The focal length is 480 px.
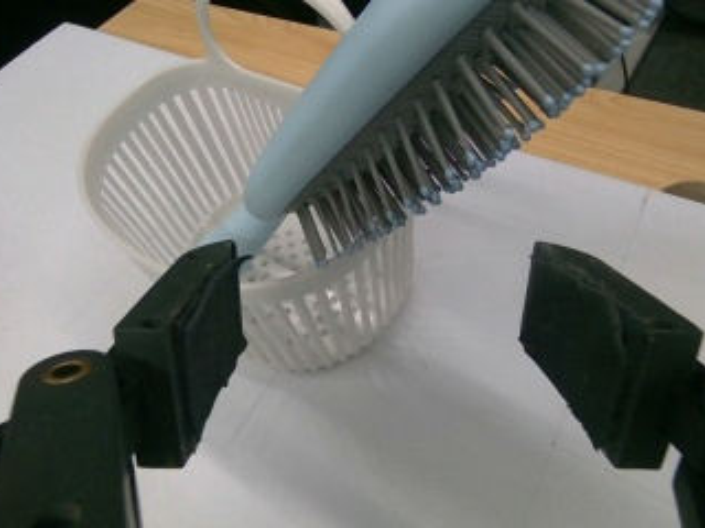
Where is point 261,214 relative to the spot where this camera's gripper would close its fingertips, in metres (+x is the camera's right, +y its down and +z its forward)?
(-0.029, -0.018, 0.001)

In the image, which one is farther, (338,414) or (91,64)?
(91,64)

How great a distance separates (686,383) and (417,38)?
68 millimetres

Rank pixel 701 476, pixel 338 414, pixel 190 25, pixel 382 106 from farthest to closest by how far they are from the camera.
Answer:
pixel 190 25 > pixel 338 414 > pixel 382 106 > pixel 701 476

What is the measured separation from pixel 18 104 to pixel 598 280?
1.492 feet

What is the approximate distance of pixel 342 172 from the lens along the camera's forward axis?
0.114m

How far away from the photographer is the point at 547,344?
0.316 ft

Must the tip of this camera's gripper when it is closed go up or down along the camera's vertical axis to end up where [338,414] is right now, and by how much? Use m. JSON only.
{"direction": "down", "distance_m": 0.060}

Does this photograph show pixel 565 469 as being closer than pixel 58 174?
Yes

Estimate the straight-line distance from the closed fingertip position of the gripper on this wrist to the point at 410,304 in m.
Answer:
0.128

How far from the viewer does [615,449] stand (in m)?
0.077

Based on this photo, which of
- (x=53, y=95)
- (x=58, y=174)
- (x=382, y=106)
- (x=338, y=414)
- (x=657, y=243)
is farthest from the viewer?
(x=53, y=95)

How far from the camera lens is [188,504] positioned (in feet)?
0.652

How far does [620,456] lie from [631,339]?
0.019 metres

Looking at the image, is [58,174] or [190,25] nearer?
[58,174]

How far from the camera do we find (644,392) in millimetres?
72

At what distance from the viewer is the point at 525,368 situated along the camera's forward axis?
0.700 feet

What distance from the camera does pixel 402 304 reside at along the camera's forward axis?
23.2cm

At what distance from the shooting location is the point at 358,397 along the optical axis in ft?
0.707

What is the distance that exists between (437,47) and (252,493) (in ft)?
0.609

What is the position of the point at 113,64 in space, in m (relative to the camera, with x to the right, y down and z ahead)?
(-0.202, -0.169, 0.399)

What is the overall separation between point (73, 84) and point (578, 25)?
42.1 cm

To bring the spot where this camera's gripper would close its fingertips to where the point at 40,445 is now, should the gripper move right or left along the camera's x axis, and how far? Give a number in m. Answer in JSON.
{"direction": "left", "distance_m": 0.042}

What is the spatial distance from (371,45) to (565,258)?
0.181 feet

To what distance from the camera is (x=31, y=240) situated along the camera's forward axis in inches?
11.66

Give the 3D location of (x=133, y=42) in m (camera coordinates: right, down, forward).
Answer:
(-0.193, -0.195, 0.415)

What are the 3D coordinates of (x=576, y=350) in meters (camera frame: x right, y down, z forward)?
(0.040, 0.016, 0.087)
